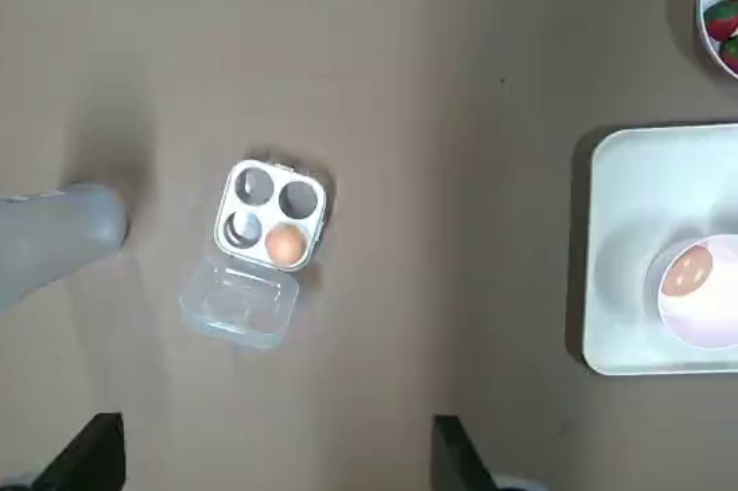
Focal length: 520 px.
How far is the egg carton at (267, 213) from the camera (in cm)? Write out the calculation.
Real span ≈ 10.8 cm
Edges: (221, 201), (321, 228)
Span in the image = sqrt((321 - 221)^2 + (228 - 201)^2) = 104 px
Depth = focal length * real span / span in the image = 520 * 10.8 / 104 = 54.0 cm
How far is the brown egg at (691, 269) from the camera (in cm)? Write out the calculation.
Real span ≈ 5.9 cm
Edges: (667, 294), (709, 252)
Span in the image = sqrt((709 - 667)^2 + (294 - 252)^2) = 59 px
Depth = focal length * real span / span in the image = 520 * 5.9 / 59 = 52.0 cm
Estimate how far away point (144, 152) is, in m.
0.568
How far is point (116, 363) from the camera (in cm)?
61.7
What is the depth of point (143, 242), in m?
0.587
